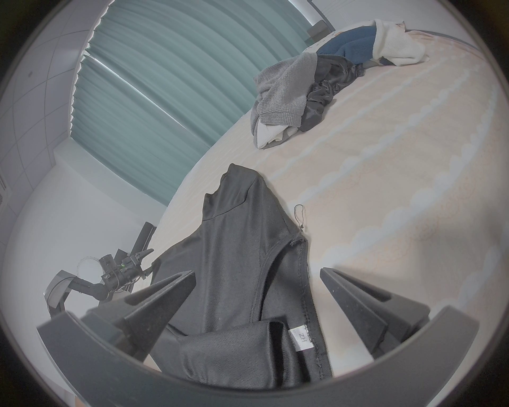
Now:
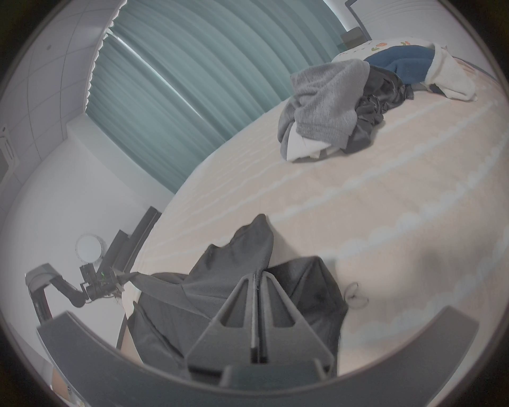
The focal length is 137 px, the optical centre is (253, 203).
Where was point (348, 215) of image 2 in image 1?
[303, 173]
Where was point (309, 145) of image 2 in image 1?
[272, 131]
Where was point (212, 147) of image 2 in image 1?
[198, 155]
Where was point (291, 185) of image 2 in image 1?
[262, 165]
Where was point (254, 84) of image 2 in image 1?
[231, 89]
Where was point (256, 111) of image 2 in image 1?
[236, 115]
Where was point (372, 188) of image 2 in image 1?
[321, 150]
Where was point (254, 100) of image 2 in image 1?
[233, 105]
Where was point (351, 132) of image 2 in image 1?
[303, 113]
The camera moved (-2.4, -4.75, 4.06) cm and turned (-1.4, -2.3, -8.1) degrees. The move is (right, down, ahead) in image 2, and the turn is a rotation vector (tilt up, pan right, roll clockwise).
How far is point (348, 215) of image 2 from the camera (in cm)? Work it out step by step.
In image 1: (303, 173)
Lens distortion: too large to triangulate
Estimated depth ≈ 13.0 cm
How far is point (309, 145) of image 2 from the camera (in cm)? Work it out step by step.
In image 1: (272, 131)
Lens distortion: too large to triangulate
Estimated depth ≈ 19.9 cm
